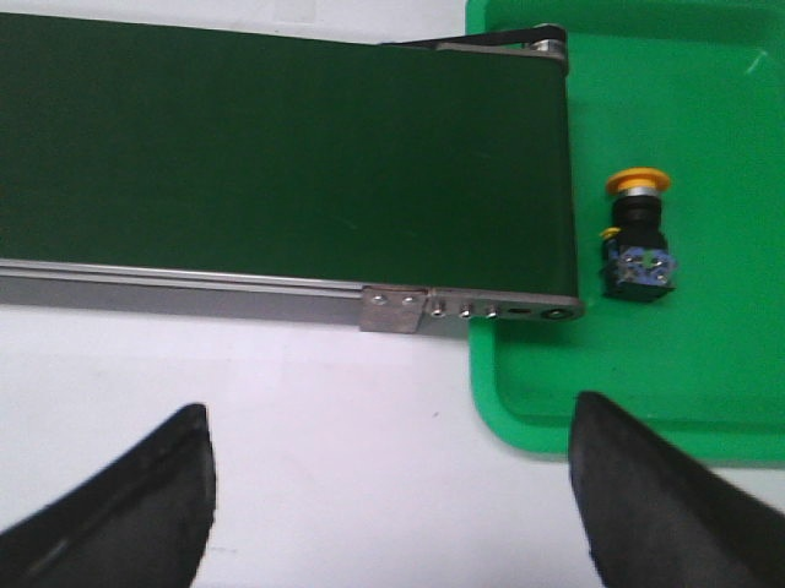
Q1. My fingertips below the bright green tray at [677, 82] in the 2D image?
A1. Yes.

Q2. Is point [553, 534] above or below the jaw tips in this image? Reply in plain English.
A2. In the image, point [553, 534] is below the jaw tips.

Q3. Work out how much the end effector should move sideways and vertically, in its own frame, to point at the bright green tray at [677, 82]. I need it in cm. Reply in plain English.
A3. In gripper coordinates, pointing the fingers straight at the bright green tray at [677, 82] calls for a shift of 20.4 cm right and 5.0 cm up.

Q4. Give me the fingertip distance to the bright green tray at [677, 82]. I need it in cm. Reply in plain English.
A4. The bright green tray at [677, 82] lies roughly 42.4 cm from the fingertips.

